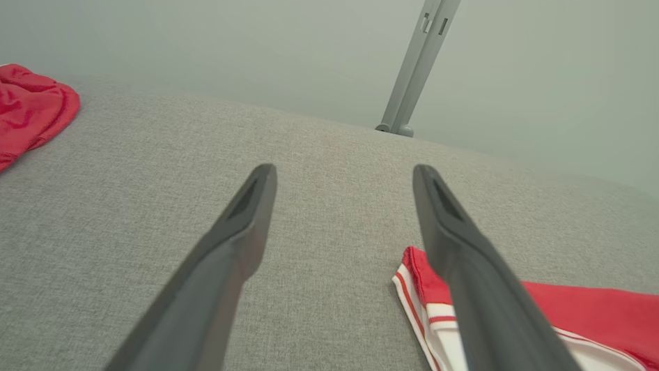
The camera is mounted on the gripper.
additional distance the surface at <539, 174> beyond the surface at <299, 324> ... 27.3 centimeters
additional distance the surface at <412, 20> beyond the surface at <78, 206> ... 34.9 centimeters
additional distance the surface at <272, 72> beyond the surface at <338, 150> ... 25.2 centimeters
camera range to the surface at <598, 123> ... 75.6 centimeters
distance from the surface at <78, 206> to the surface at <338, 150> ... 24.2 centimeters
